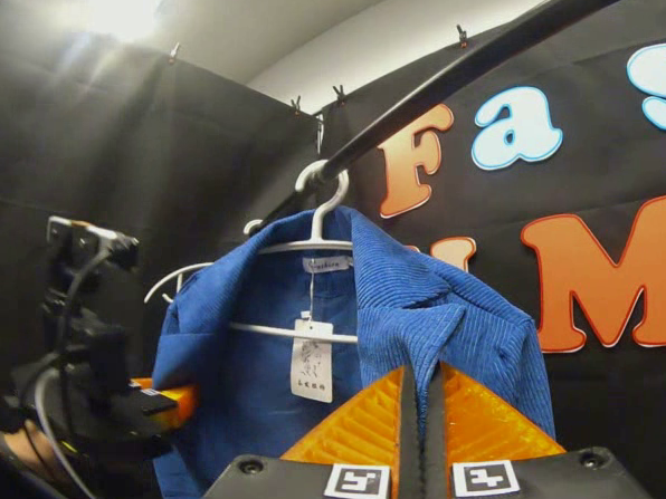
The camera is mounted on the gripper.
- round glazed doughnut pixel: Not in the image
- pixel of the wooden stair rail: Not in this picture
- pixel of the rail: column 546, row 19
